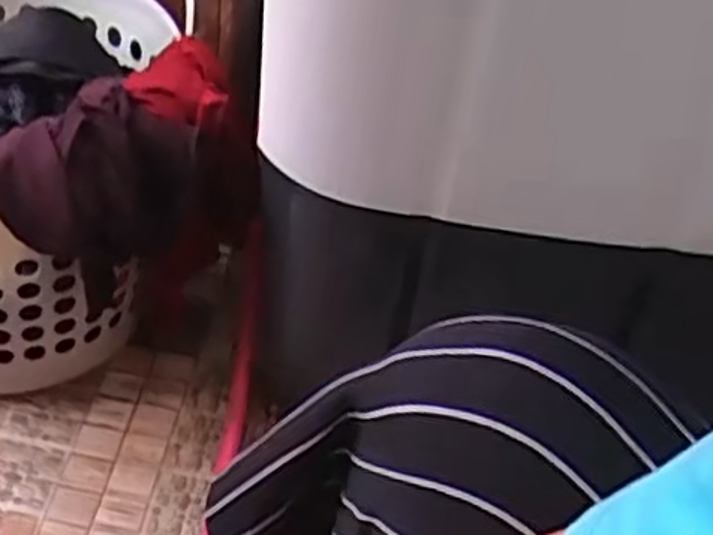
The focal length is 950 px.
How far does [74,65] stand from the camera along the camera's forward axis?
857 mm

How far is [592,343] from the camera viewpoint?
418 mm

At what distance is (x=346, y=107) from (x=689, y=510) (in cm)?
46.0

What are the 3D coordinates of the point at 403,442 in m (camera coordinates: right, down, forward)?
(0.019, 0.075, 0.411)

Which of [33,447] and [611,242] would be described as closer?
[611,242]

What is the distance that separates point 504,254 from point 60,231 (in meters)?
0.350

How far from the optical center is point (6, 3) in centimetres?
97.3

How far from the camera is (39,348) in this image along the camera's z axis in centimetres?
90.7

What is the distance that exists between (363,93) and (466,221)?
146mm

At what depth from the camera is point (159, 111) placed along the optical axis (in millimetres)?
796

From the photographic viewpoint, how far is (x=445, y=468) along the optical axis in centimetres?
39.6

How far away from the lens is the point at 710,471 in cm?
28.7

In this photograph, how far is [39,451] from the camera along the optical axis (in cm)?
92.2

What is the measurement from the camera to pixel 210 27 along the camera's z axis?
980 millimetres

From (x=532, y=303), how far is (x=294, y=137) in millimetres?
239

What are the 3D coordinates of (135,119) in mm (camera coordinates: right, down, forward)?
(-188, -126, 793)

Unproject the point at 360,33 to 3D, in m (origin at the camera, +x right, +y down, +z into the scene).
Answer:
(0.001, -0.148, 0.605)

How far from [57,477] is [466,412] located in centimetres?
63.0

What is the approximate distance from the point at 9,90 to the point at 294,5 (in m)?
0.327
